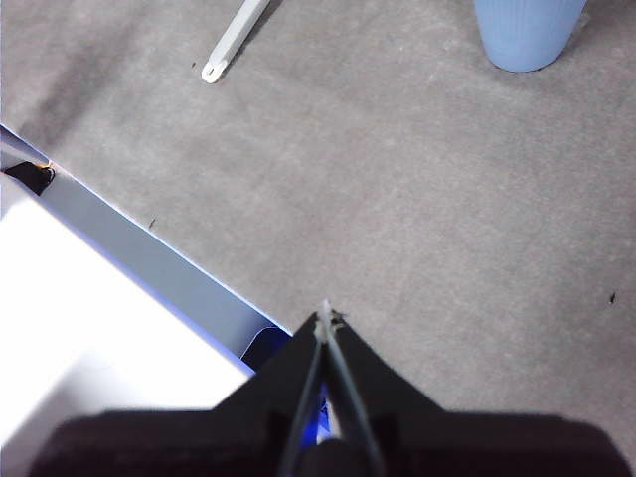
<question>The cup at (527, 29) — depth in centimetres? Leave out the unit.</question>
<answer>25.6</answer>
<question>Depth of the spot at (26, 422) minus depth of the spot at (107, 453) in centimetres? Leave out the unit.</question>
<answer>33.4</answer>
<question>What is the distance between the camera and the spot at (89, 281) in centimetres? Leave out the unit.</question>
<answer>40.3</answer>
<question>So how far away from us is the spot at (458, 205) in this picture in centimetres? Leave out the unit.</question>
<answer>31.4</answer>
